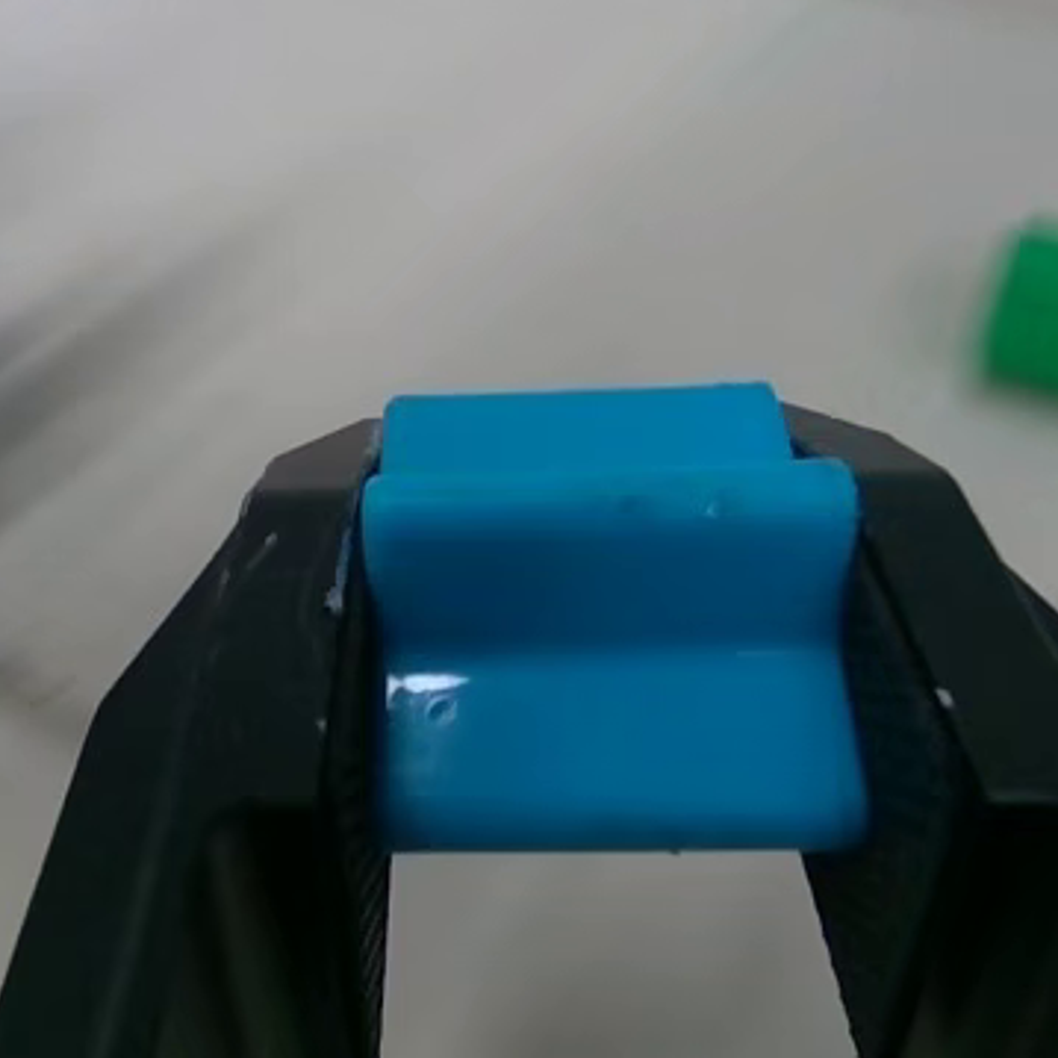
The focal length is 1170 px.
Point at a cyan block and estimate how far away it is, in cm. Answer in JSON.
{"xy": [608, 617], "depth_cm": 7.2}
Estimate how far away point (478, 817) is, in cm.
6.8
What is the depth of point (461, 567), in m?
0.071
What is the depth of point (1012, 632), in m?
0.064
